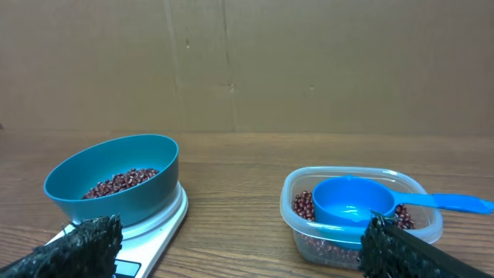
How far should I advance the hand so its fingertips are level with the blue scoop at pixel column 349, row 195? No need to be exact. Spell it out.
Nineteen centimetres
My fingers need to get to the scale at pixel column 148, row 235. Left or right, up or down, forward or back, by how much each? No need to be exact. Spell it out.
Twelve centimetres to the left, then seventeen centimetres down, then sixteen centimetres forward
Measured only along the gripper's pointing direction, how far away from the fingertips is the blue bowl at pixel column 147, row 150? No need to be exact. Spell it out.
Twenty-nine centimetres
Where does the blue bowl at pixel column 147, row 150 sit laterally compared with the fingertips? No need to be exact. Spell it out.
Sixteen centimetres to the left
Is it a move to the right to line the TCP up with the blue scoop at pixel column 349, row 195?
Yes
